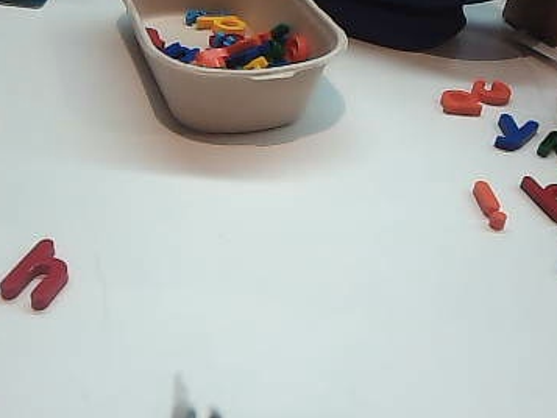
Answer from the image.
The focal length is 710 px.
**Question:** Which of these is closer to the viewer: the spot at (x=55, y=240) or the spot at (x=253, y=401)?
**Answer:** spot at (x=253, y=401)

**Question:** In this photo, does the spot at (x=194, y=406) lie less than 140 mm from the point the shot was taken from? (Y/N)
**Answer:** N

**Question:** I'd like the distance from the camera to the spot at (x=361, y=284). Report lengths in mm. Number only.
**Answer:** 310

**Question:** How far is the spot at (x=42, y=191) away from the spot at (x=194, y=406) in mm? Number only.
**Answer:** 140

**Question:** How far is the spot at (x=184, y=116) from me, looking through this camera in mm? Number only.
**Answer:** 379

